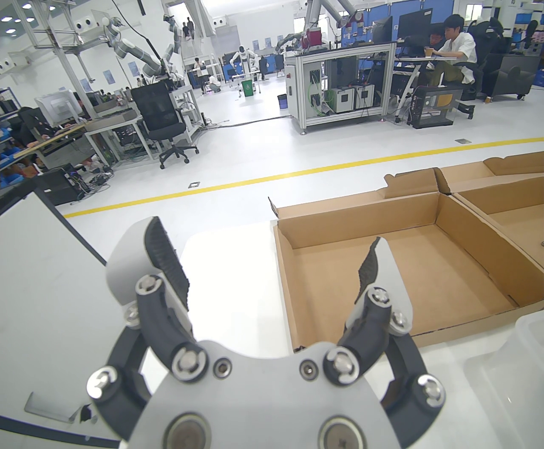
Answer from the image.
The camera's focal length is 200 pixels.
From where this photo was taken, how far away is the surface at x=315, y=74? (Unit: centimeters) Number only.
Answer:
258.7
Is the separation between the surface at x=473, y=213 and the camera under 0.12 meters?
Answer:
No
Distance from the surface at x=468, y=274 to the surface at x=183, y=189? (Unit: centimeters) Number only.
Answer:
240.4
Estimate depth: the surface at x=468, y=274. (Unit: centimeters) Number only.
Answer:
29.6
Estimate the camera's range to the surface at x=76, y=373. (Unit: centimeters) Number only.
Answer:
35.8
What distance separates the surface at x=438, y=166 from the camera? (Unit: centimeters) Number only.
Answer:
178.9
